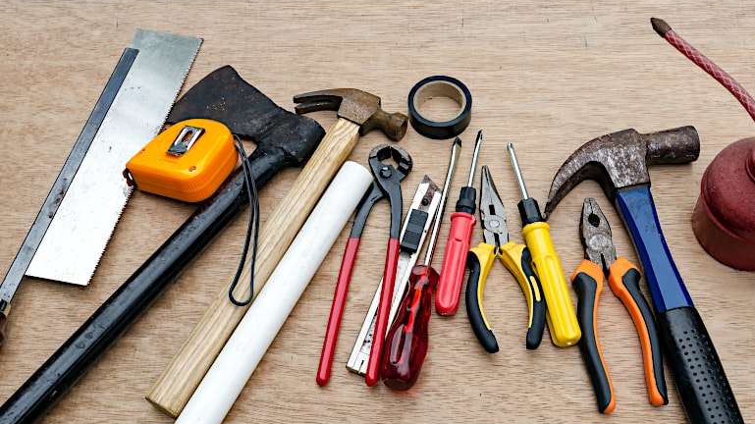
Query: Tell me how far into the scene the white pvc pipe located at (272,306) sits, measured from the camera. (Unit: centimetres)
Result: approx. 74.5 cm
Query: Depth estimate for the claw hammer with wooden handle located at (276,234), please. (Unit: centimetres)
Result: approx. 78.8 cm
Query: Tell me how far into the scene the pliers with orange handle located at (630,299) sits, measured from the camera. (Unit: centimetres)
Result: approx. 74.5 cm
